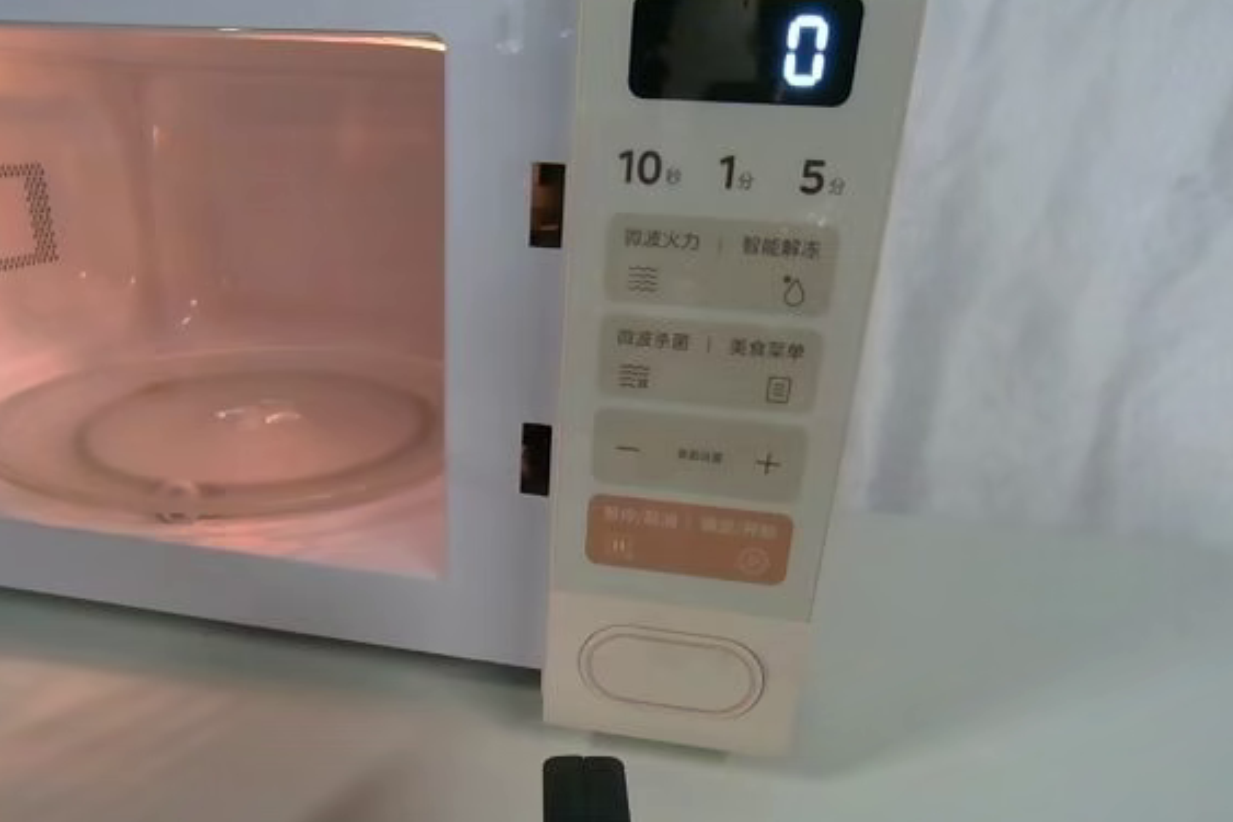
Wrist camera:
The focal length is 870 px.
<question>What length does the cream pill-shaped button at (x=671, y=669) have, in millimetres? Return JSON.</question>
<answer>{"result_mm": 58}</answer>
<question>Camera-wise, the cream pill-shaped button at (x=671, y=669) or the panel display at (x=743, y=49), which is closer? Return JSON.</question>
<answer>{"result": "panel display"}</answer>
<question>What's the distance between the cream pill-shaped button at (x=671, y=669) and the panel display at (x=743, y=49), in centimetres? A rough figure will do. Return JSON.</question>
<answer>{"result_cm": 17}</answer>
